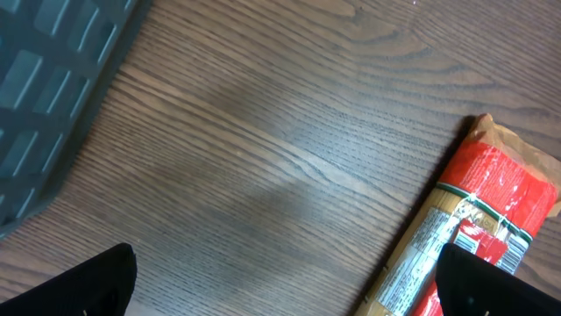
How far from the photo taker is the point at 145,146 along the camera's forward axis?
216 mm

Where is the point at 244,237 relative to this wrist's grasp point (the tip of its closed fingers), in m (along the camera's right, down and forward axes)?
(-0.028, 0.027, 0.126)

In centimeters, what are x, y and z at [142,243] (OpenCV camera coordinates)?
(-10.6, 6.5, 21.6)

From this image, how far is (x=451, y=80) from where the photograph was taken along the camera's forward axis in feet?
0.77

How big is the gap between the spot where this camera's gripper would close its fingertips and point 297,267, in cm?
14.0

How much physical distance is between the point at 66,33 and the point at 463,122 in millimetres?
273

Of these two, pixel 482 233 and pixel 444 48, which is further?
pixel 444 48

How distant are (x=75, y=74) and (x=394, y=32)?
0.23 metres

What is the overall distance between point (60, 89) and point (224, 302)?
180mm

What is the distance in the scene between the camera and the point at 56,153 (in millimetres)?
176

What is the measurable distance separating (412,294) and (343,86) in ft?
0.53

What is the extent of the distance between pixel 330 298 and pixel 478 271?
0.577 ft

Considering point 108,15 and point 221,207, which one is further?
point 221,207

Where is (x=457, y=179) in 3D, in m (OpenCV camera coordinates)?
(0.129, 0.015, 0.207)

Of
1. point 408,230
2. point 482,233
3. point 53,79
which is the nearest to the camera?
point 53,79

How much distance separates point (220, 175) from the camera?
0.22m

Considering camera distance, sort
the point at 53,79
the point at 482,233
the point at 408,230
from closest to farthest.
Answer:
the point at 53,79, the point at 482,233, the point at 408,230

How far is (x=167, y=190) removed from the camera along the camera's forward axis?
21.7cm

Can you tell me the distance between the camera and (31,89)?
0.13m

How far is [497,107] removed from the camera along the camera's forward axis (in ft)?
0.78

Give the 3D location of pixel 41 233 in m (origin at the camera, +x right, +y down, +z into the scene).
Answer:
(-0.180, 0.056, 0.211)

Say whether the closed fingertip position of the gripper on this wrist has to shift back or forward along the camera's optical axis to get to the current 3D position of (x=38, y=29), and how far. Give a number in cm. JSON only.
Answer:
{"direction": "forward", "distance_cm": 2.2}

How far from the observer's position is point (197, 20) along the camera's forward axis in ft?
0.72

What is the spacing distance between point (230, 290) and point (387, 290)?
11.8cm

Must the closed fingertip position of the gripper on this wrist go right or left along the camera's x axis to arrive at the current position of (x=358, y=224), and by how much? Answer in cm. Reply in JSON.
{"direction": "right", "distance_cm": 6.3}

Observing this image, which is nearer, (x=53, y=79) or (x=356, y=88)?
(x=53, y=79)

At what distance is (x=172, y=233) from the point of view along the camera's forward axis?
21.8 centimetres
